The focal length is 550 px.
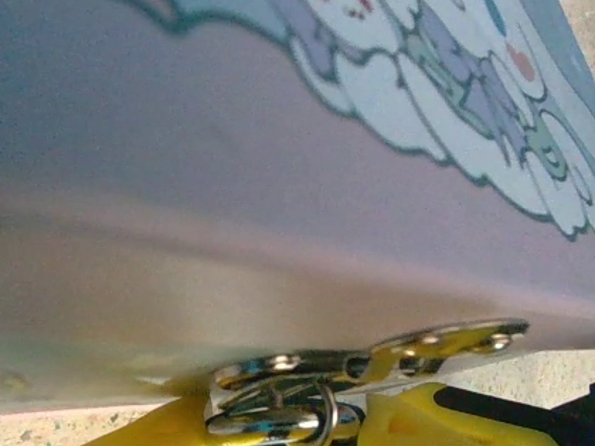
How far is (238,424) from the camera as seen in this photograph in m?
0.077

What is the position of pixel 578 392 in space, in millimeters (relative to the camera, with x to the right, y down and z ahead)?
(214, 130, 423)

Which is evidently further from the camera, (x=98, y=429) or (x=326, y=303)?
(x=98, y=429)

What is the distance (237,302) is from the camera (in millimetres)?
48

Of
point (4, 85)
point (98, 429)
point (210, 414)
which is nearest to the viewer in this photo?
point (4, 85)

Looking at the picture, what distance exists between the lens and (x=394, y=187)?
0.054m

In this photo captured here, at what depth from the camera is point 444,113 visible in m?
0.067

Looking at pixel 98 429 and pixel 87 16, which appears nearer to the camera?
pixel 87 16

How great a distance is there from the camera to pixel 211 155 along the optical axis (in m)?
0.038

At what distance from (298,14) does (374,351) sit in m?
0.043

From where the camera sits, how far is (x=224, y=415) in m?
0.080

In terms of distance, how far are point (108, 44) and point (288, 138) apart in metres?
0.016

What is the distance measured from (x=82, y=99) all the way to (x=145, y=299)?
1.8cm

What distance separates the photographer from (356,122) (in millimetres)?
52

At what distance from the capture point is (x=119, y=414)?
0.150m

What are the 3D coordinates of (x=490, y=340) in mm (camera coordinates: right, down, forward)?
(25, 16, 73)

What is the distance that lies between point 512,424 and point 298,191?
0.106 metres

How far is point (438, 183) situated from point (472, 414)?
0.085m

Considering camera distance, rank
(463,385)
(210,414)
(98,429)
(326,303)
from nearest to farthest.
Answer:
(326,303) → (210,414) → (98,429) → (463,385)

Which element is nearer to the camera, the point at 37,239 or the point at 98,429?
the point at 37,239

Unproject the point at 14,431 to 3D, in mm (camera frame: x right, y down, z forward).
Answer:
(-69, 51, 130)

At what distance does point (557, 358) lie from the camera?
38.9cm
